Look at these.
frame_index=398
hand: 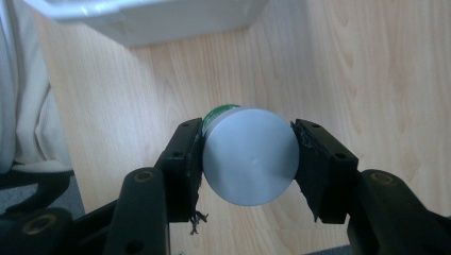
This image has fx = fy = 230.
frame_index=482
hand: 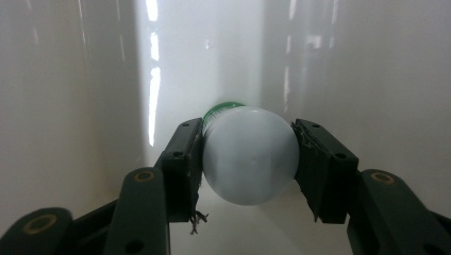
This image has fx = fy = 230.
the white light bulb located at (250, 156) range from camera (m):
0.088
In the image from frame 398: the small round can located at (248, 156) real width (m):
0.038
